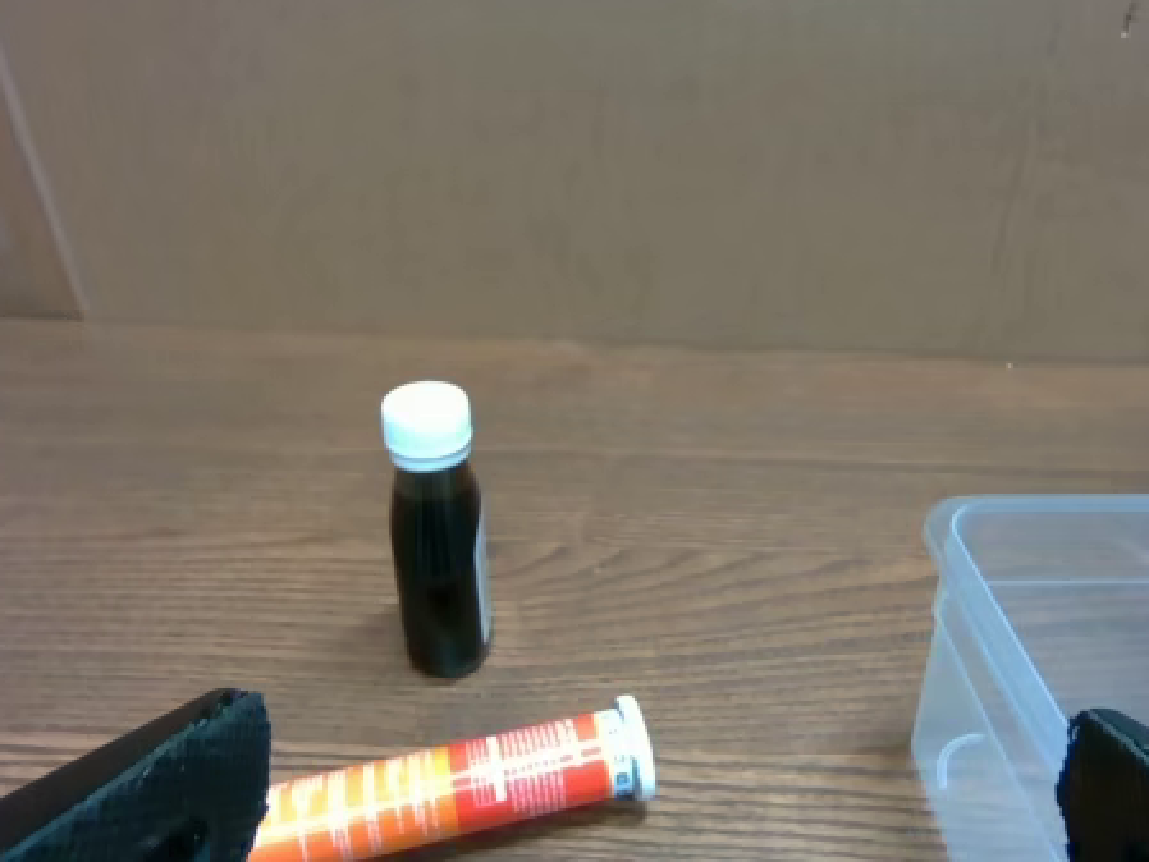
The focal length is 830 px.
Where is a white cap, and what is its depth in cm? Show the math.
Location: (423, 405)
Edge pixels: (385, 427), (472, 427)
Apparent size = 472 - 385 = 87 px
Real size ~ 2.9 cm
Distance = focal length * real size / apparent size = 830 * 2.9 / 87 = 27.7 cm
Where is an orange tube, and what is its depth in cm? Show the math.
Location: (362, 812)
Edge pixels: (430, 750), (450, 835)
Apparent size = sqrt((450 - 430)**2 + (835 - 750)**2) = 87 px
Real size ~ 2.6 cm
Distance = focal length * real size / apparent size = 830 * 2.6 / 87 = 24.8 cm
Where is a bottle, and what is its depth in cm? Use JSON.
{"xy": [436, 520], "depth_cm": 29.1}
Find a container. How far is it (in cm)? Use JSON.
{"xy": [1117, 604], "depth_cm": 28.2}
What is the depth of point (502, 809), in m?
0.256
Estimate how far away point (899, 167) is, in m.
0.556
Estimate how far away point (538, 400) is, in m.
0.536
